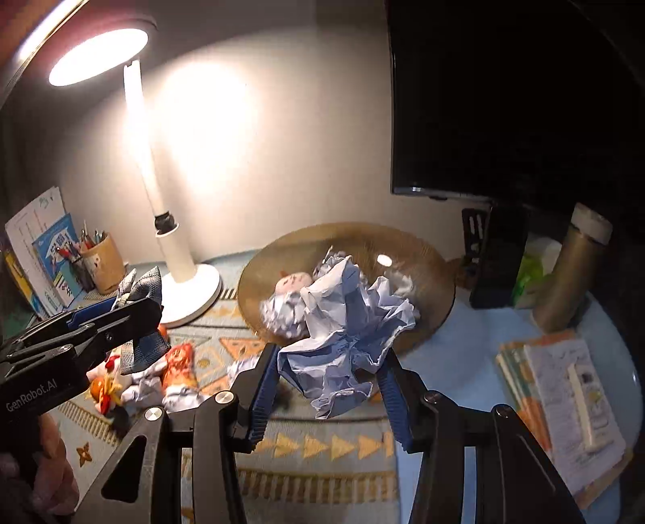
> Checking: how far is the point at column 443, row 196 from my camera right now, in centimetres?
26.5 cm
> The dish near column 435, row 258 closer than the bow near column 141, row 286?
nope
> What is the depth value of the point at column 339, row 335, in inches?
3.9 in
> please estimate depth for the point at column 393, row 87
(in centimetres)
19.5 cm
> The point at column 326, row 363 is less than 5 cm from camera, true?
nope
